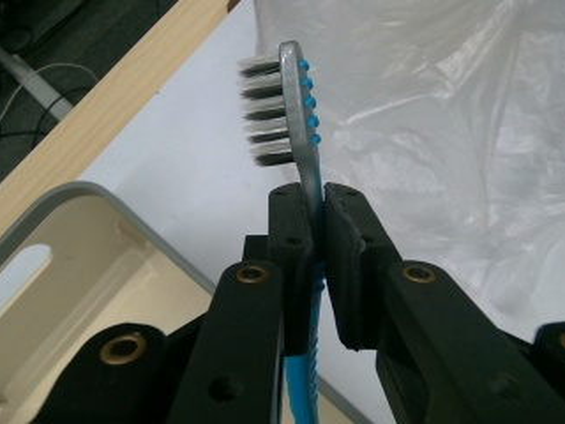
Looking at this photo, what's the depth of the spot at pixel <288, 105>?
I'd say 9.4 cm.
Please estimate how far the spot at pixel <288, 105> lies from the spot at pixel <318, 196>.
Roughly 2.6 cm in a straight line.
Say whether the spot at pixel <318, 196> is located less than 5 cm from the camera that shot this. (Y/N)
N.
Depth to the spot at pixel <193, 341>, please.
Roughly 6.8 cm from the viewpoint.
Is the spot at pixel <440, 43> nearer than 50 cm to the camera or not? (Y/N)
Y.
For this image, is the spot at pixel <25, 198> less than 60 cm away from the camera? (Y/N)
Y.
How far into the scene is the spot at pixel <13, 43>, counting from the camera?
Approximately 156.5 cm.
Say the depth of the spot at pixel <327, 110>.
31.4 cm.
